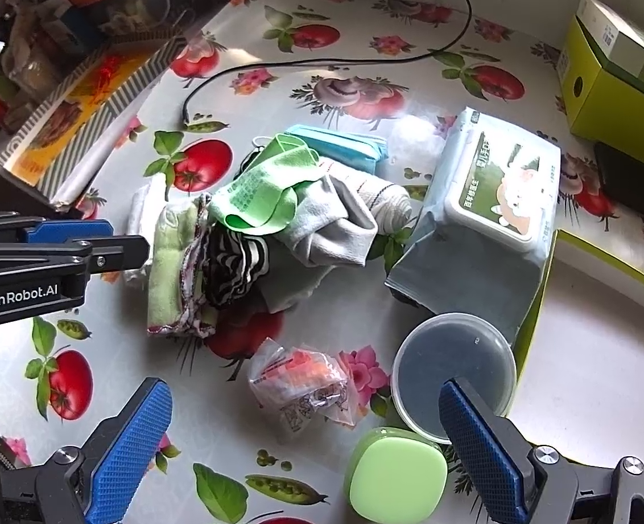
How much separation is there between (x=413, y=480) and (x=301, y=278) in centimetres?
14.1

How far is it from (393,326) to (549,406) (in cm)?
13.6

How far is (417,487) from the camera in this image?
0.144m

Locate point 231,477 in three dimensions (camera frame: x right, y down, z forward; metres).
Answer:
(-0.063, 0.152, 0.208)

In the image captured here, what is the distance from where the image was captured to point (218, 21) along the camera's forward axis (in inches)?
14.91

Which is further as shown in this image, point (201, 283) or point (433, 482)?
point (201, 283)

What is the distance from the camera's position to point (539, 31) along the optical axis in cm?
35.2

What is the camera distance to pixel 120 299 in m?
0.278

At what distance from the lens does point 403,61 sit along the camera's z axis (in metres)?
0.366

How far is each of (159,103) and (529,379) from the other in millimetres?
475

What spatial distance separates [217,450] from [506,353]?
0.662 ft

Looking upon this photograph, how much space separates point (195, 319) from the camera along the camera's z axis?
23.0 centimetres

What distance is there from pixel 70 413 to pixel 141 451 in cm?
25.4

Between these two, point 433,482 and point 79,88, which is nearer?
point 433,482

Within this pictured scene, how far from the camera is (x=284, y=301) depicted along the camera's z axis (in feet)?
0.776

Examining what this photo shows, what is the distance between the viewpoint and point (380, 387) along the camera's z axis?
0.225 metres

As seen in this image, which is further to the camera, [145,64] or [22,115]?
[22,115]

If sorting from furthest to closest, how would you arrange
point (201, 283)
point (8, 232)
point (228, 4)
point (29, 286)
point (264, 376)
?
point (228, 4) > point (201, 283) > point (264, 376) > point (8, 232) > point (29, 286)

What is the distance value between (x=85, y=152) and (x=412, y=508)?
52.1cm

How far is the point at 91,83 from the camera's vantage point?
0.472m

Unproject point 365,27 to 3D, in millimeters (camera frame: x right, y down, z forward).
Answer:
(65, -329, 410)

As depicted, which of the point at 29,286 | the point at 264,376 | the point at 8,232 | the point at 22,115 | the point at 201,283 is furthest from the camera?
the point at 22,115

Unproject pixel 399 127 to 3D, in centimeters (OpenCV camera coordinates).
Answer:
(7.6, -13.1, 31.7)
